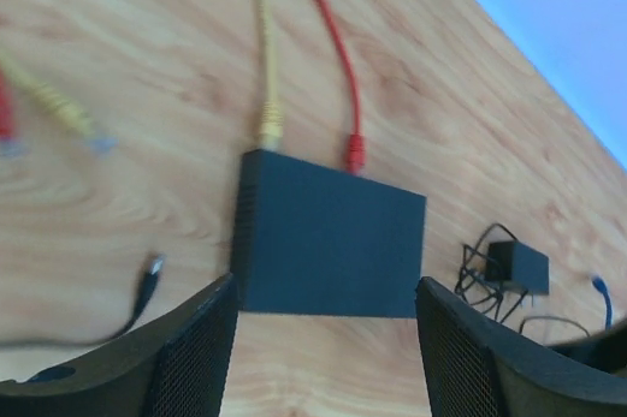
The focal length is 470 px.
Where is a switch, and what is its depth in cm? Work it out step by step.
Position in the image: (327, 250)
Endpoints: (320, 314), (335, 169)
Size in pixels = √((335 − 320)² + (314 − 169)²) = 146 px
Physical size ≈ 9.7 cm
Depth = focal length × physical size / size in pixels = 470 × 9.7 / 146 = 31.2 cm
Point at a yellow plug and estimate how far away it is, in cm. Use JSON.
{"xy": [270, 129], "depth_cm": 29.9}
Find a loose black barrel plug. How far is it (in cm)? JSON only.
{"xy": [151, 278], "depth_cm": 25.9}
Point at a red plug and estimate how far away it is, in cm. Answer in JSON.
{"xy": [356, 154], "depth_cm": 34.6}
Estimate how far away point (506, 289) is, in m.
0.466
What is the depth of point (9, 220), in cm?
22.0
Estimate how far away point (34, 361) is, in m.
0.225
